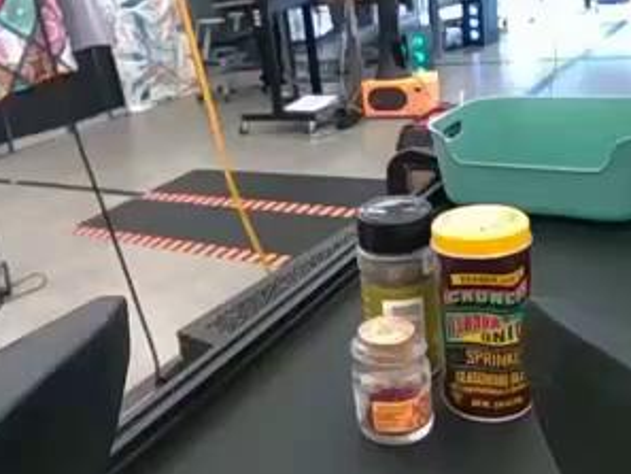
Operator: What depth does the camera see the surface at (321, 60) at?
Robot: 4.97m
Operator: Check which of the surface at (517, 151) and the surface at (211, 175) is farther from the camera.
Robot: The surface at (211, 175)
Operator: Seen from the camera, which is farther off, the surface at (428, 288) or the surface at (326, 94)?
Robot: The surface at (326, 94)
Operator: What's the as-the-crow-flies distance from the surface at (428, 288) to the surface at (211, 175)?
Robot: 3.56m
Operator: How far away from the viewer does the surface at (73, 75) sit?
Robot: 5.08m
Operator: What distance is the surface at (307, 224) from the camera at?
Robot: 3.04m
